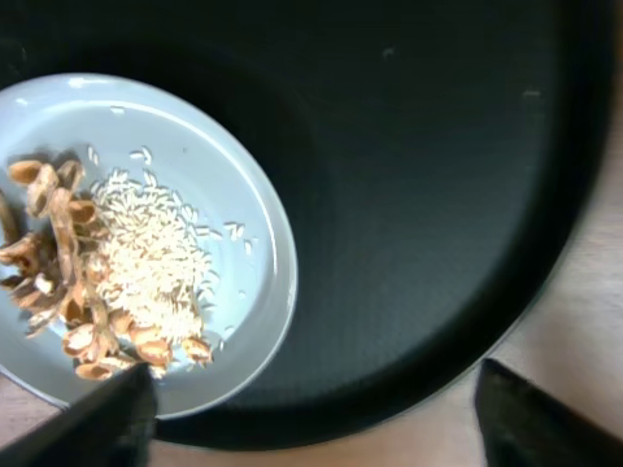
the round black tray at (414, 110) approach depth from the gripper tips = 5.7 inches
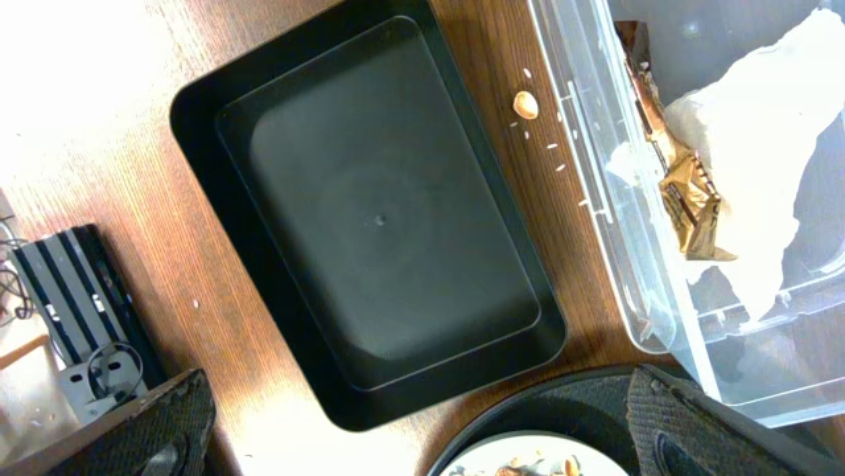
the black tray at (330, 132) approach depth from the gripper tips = 9.6 inches
